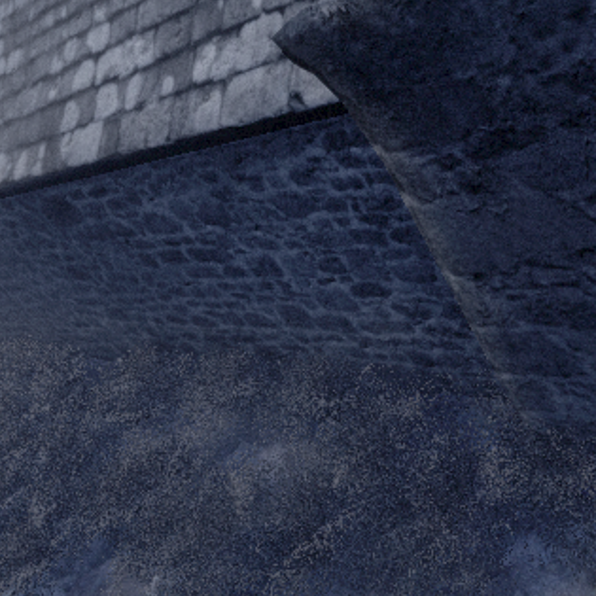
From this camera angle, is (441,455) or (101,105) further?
(101,105)

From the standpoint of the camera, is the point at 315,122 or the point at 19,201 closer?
the point at 315,122

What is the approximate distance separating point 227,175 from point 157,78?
85 cm

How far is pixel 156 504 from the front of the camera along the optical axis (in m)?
5.83

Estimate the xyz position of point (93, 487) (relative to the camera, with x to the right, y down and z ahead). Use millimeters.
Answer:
(-1907, 1778, 6827)

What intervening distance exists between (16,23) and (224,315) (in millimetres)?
3727

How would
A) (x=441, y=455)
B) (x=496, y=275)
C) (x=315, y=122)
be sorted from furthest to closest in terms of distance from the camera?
(x=441, y=455)
(x=315, y=122)
(x=496, y=275)

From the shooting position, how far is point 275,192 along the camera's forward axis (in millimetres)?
4367

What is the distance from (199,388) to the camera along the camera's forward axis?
21.8ft

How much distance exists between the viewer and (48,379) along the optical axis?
9035 mm

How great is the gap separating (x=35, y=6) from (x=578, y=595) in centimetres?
679

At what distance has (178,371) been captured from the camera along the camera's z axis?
749 centimetres

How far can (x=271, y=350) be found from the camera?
6155 millimetres

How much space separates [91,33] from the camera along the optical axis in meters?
5.30

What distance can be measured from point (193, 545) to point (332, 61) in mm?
3800

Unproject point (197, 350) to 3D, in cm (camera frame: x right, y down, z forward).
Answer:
(-104, 53, 726)

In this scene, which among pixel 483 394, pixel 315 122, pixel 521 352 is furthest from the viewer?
pixel 483 394

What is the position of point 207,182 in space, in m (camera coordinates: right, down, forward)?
(-0.66, -0.90, 4.75)

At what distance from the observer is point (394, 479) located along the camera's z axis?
433 cm

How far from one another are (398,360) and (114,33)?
3.54 metres

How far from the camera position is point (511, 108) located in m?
2.34

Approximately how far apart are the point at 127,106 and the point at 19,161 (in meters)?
1.83

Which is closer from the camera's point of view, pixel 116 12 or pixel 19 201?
pixel 116 12
